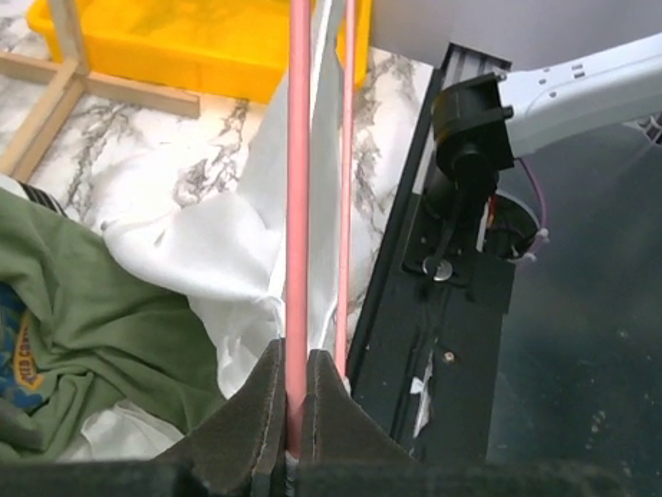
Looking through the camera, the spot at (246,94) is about sixty-seven centimetres away.
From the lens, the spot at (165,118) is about sixty-four centimetres away.
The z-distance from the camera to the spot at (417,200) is sixty-three centimetres.
